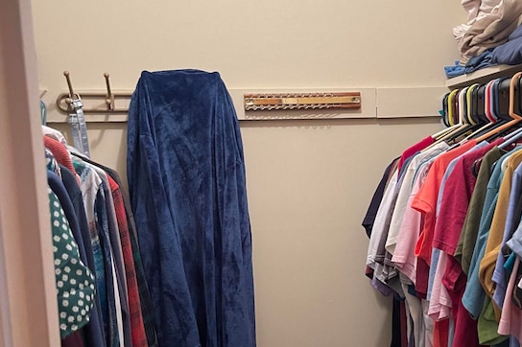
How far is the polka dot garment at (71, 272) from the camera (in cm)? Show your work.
Opposite edges: (50, 187), (64, 339)
Actual size ≈ 21.1 cm
Apparent size = sqrt((64 - 50)^2 + (339 - 187)^2) = 153 px
Focal length ≈ 550 px
Depth = focal length * actual size / apparent size = 550 * 21.1 / 153 = 75.8 cm
